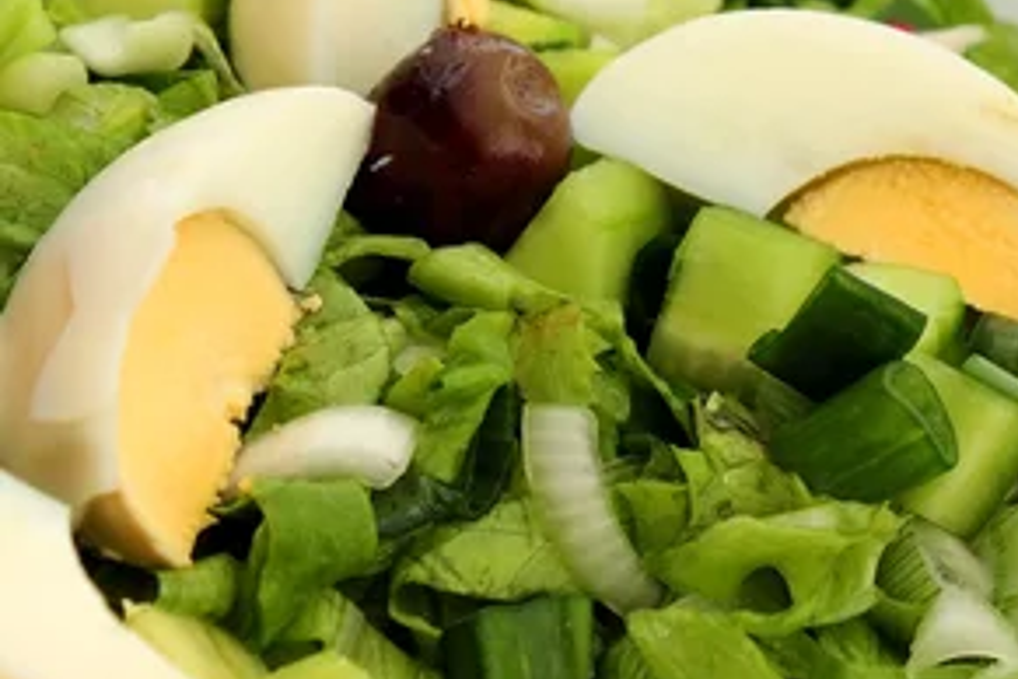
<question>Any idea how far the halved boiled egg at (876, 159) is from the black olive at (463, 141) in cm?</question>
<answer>4.0</answer>
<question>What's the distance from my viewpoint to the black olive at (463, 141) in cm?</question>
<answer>34.6</answer>
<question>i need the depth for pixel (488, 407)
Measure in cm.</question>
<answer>33.5</answer>
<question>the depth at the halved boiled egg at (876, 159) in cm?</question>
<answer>35.8</answer>
